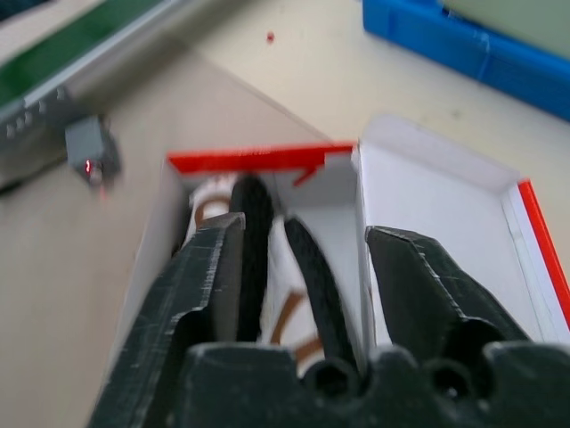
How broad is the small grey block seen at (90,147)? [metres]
Something like 0.051 metres.
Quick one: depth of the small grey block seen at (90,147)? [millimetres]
Maybe 348 millimetres.
